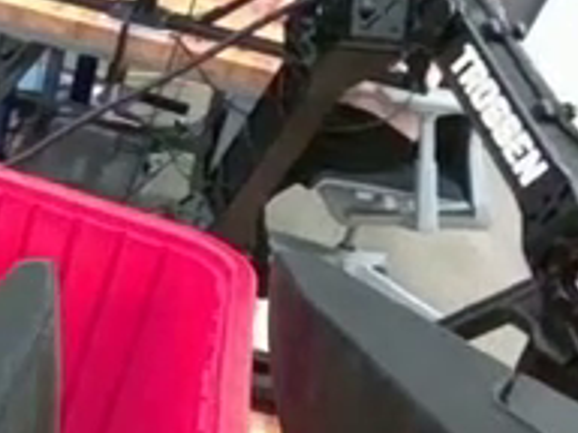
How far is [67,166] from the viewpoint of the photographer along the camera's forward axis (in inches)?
116.27

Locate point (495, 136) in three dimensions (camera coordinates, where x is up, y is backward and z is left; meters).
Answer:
(0.050, -0.624, -0.120)

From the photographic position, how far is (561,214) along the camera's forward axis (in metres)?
0.586

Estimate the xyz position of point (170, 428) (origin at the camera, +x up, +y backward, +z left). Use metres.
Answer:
(-0.140, -0.655, 0.081)

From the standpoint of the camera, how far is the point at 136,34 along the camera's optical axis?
6.693 ft

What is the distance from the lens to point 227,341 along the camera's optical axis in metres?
0.594

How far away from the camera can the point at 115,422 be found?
2.409 ft

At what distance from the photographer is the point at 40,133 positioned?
309.2cm

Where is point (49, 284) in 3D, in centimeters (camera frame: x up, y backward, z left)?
(-0.7, -9.4, 2.4)

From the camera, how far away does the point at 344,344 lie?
0.086m

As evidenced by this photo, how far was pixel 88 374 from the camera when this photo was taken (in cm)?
72.0

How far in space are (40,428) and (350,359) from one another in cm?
2.8

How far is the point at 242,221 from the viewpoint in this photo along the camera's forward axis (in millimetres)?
840
